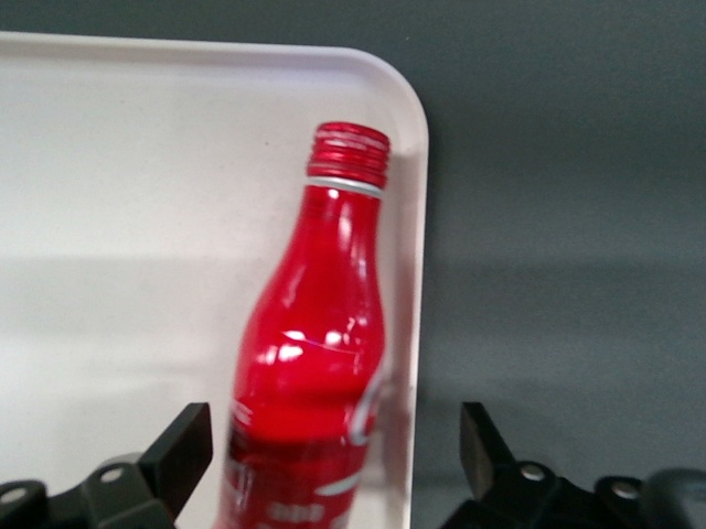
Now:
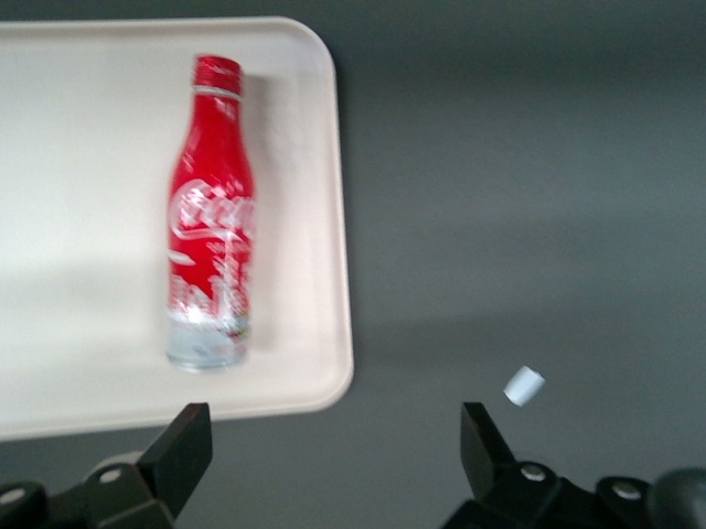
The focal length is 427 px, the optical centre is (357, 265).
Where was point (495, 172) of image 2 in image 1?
[664, 310]
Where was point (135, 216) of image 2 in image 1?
[92, 333]
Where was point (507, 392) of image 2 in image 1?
out of view
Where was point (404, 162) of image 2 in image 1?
[521, 284]
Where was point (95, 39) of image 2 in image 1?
[70, 64]
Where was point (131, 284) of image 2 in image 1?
[72, 439]
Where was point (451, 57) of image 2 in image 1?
[608, 131]
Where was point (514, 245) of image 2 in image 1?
[687, 428]
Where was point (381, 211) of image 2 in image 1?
[478, 357]
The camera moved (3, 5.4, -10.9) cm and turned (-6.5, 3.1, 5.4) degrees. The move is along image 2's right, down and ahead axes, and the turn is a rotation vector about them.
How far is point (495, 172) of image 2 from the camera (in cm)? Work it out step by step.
Match in image 1: (664, 310)
Lens distortion: small
With the camera's turn undone = (664, 310) rotated by (6.5, -3.1, -5.4) degrees = (630, 234)
Shift in x = 630 − 495 = 135 px
Pixels from centre = 630 − 357 = 273 px
Depth = (focal length × move right − pixels from centre × move ahead) ÷ shift = (427 × 3 − 273 × (-10.9)) ÷ 135 = (1281 − (-2975.7)) ÷ 135 = 4256.7 ÷ 135 = 31.5 cm
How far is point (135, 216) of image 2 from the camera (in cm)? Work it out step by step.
Match in image 1: (92, 333)
Lens distortion: small
With the camera's turn undone = (92, 333) rotated by (6.5, -3.1, -5.4) degrees = (69, 312)
Shift in y = 312 − 216 = 96 px
Pixels from centre = 312 − 265 = 47 px
Depth = (focal length × move down − pixels from centre × move ahead) ÷ shift = (427 × 5.4 − 47 × (-10.9)) ÷ 96 = (2305.8 − (-512.3)) ÷ 96 = 2818.1 ÷ 96 = 29.4 cm
